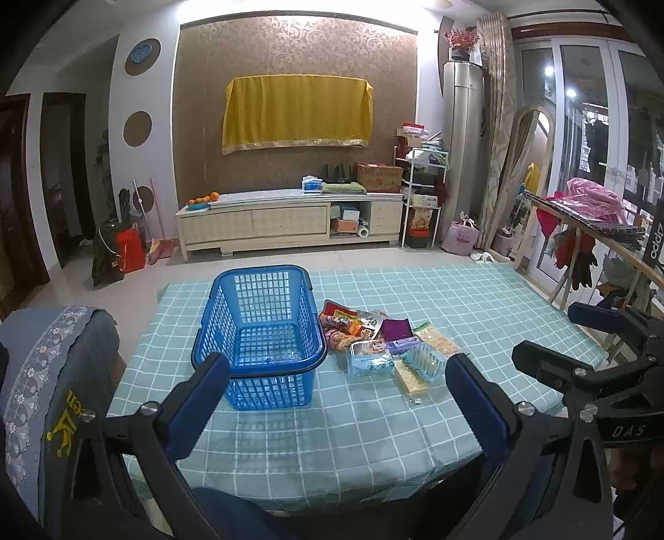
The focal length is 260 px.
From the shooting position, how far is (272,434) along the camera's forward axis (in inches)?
12.80

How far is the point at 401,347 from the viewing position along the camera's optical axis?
477mm

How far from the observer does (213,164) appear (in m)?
1.705

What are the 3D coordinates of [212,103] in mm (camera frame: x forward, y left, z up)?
(1439, 940, 1347)

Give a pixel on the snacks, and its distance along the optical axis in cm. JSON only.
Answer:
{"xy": [381, 351], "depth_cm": 44.6}

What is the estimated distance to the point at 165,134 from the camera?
1.439m

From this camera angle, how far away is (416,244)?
199.7 cm

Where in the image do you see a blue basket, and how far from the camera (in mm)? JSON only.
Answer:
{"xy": [265, 332], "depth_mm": 520}

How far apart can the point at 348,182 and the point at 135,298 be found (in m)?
1.799

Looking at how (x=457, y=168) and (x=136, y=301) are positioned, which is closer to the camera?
(x=136, y=301)

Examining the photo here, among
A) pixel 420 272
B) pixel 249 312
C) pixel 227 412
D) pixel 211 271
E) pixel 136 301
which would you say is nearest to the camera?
pixel 227 412

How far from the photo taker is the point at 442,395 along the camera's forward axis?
398 mm

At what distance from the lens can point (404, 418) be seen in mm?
364

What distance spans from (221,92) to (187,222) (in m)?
1.037

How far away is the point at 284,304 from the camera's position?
0.533m

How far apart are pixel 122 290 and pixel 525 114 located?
3.559m

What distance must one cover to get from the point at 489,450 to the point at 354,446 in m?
0.323

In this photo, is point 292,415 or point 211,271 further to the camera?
point 211,271

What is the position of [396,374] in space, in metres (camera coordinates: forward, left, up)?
(0.436, -0.113, -0.174)

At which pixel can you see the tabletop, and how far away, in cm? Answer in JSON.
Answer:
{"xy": [373, 431], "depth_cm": 34.6}
